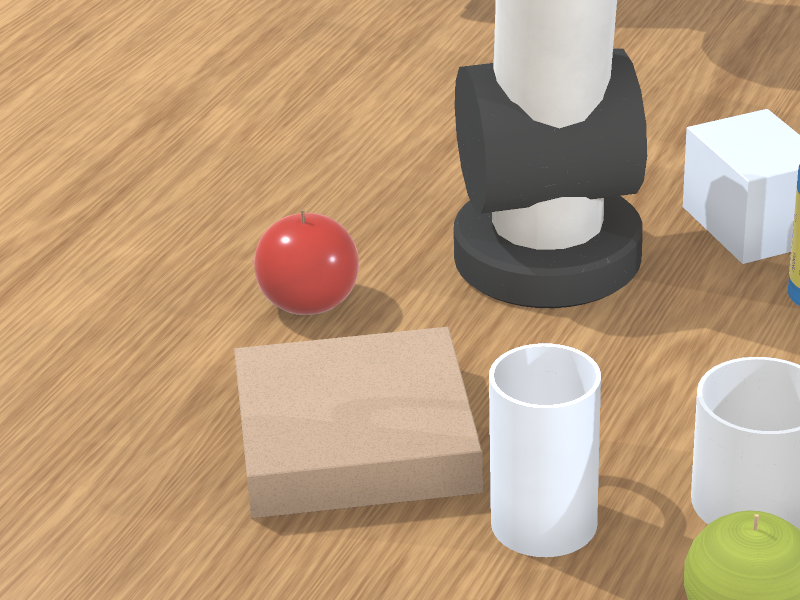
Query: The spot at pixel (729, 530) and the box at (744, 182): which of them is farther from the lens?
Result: the box at (744, 182)
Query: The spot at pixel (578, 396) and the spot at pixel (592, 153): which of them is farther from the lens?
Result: the spot at pixel (592, 153)
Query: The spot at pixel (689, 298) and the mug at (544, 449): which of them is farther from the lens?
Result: the spot at pixel (689, 298)
